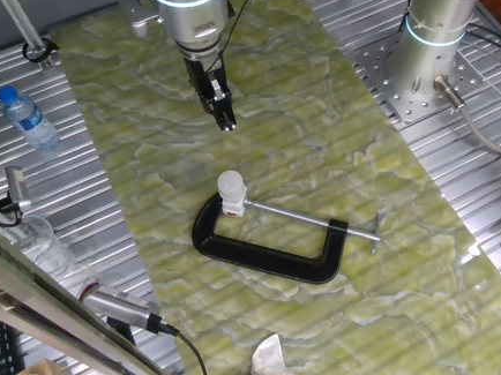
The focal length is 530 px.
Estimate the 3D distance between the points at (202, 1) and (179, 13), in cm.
3.6
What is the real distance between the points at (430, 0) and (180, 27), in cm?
50.9
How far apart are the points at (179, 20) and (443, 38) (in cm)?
57.6
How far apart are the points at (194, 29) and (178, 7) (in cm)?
3.7
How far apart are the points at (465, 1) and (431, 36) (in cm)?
10.3
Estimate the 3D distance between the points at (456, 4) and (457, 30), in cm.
8.1
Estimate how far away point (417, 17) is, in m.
1.055
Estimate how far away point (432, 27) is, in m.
1.044
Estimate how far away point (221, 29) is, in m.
0.749
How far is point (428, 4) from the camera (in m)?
1.008
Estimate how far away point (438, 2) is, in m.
0.992
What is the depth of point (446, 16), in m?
1.013
